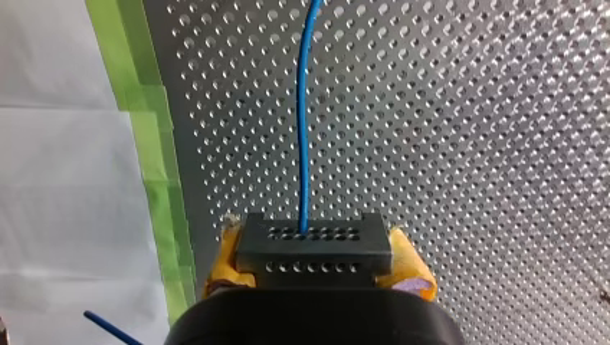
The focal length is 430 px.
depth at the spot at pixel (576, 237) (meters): 0.53
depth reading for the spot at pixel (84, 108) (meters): 0.44
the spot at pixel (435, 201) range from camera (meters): 0.51
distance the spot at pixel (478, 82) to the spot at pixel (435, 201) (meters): 0.14
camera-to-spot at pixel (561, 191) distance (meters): 0.50
